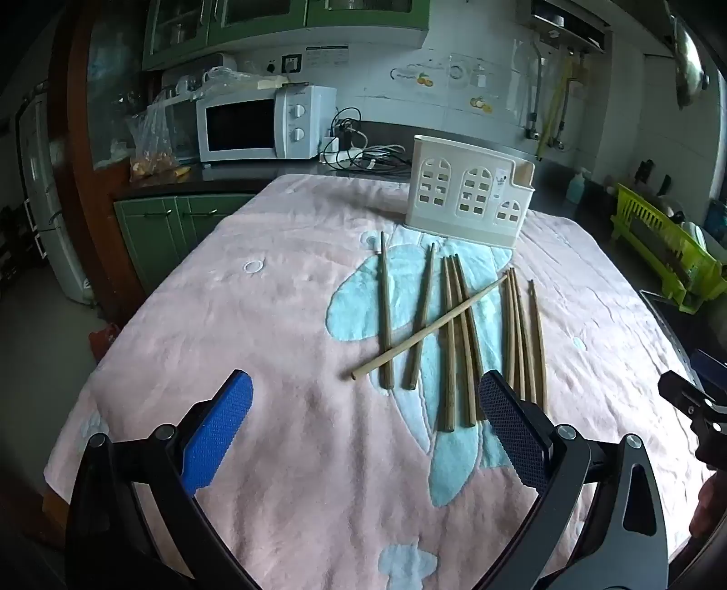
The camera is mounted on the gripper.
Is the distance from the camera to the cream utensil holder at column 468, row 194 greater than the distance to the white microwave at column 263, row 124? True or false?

False.

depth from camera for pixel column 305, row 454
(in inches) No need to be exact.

Approx. 6 in.

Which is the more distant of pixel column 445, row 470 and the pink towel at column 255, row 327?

The pink towel at column 255, row 327.

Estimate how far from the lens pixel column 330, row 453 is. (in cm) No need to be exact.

Approx. 16 cm.

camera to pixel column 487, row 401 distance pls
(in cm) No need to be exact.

Approx. 10 cm.

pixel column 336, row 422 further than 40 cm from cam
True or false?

False.

